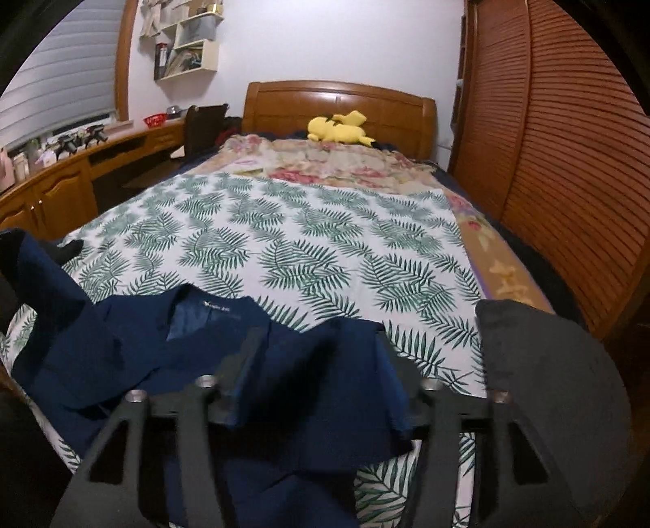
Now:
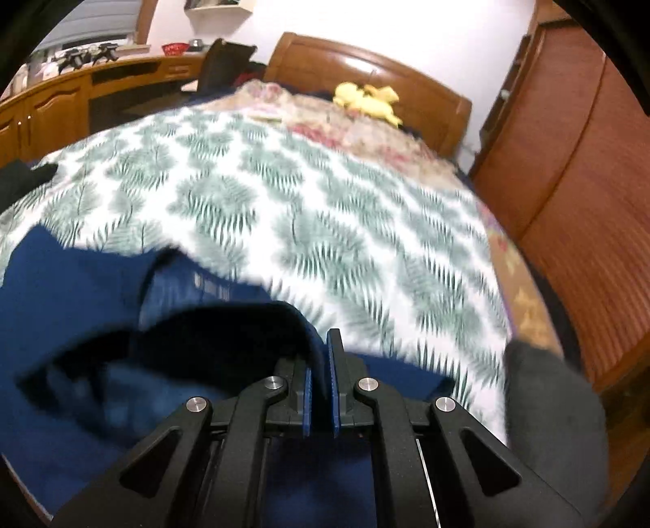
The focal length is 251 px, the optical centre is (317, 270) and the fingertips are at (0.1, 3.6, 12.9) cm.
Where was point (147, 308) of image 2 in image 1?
[173, 327]
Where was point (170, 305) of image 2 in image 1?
[189, 322]
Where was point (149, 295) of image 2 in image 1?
[174, 318]
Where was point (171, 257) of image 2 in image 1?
[187, 291]
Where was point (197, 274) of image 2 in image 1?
[206, 299]
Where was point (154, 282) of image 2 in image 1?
[177, 308]
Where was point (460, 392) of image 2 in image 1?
[426, 357]
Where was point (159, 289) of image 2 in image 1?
[180, 313]
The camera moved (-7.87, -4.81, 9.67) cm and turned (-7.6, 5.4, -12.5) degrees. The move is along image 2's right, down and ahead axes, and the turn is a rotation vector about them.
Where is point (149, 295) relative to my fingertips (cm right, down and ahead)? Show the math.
Match in image 1: (174, 318)
Lens distortion: large, but it mostly cancels out here
Without the rotation = (174, 318) rotated by (7.6, -5.4, 12.5) degrees = (138, 250)
Shift in y = 250 − 295 = -45 px
Pixels from centre = 250 − 270 = -20 px
Depth = (focal length × move down − pixels from centre × move ahead) / shift = (251 × (-4.81) − (-20) × 9.67) / (-45) = (-1207.31 − (-193.4)) / (-45) = -1013.91 / (-45) = 22.5 cm
Right of the camera ≈ -18.1 cm
Down from the camera ≈ 2.8 cm
Offset = (right, down, depth) − fingertips = (-18.1, 2.8, 22.5) − (0.1, 3.6, 12.9) = (-18.2, -0.8, 9.6) cm
Between the fingers? no
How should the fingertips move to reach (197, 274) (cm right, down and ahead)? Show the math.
Match in image 1: (206, 299)
Lens distortion: small
Without the rotation = (206, 299) rotated by (7.6, -5.4, 12.5) degrees = (176, 238)
Shift in y = 238 − 274 = -36 px
Pixels from centre = 238 − 270 = -32 px
Depth = (focal length × move down − pixels from centre × move ahead) / shift = (251 × (-4.81) − (-32) × 9.67) / (-36) = (-1207.31 − (-309.44)) / (-36) = -897.87 / (-36) = 24.9 cm
Right of the camera ≈ -12.9 cm
Down from the camera ≈ 0.5 cm
Offset = (right, down, depth) − fingertips = (-12.9, 0.5, 24.9) − (0.1, 3.6, 12.9) = (-13.0, -3.1, 12.0) cm
Between the fingers? no
